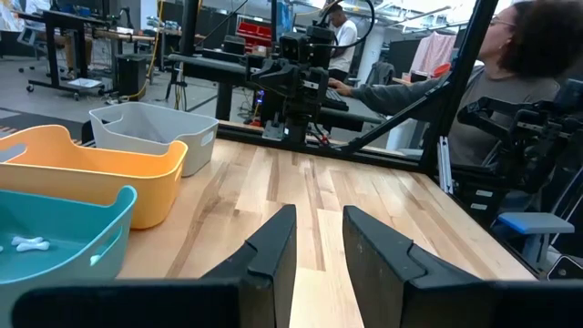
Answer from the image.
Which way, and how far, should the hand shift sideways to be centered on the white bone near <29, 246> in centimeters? left: 27.8 centimeters
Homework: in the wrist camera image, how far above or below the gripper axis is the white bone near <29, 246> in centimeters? down: 12.1 centimeters
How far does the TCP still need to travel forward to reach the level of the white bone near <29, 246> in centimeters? 15.3 centimeters
